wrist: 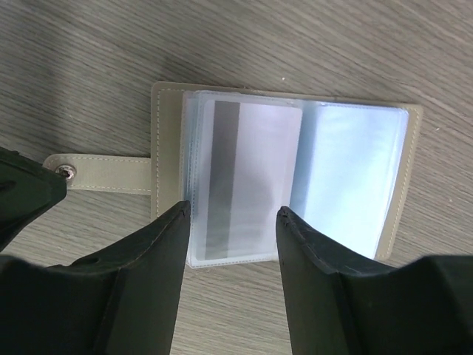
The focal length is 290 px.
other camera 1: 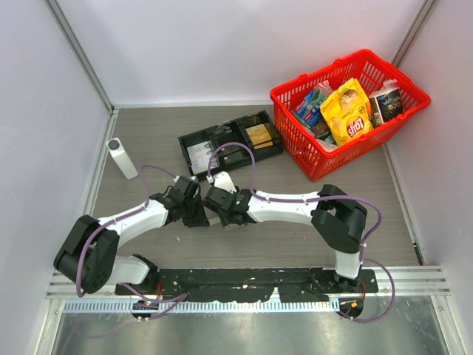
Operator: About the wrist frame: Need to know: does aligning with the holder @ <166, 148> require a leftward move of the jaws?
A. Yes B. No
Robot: A
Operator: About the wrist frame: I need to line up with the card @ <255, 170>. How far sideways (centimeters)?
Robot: 1.2 centimeters right.
